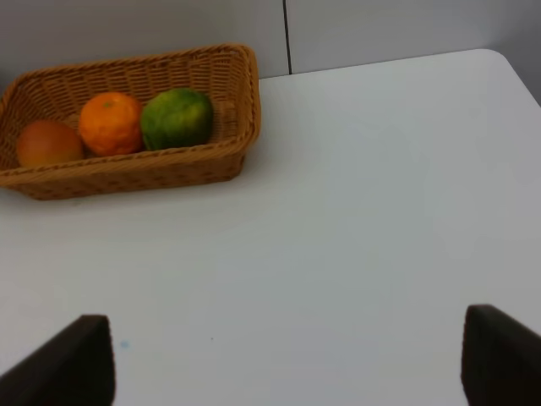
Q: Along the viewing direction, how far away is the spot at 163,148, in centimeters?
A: Around 54.1cm.
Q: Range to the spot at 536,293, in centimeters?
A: Around 41.8cm.
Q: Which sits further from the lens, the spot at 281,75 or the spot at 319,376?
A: The spot at 281,75.
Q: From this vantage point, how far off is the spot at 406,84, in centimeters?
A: Around 63.6cm.
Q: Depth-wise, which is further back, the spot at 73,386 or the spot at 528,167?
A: The spot at 528,167.
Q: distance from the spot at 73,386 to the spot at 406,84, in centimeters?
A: Around 60.1cm.
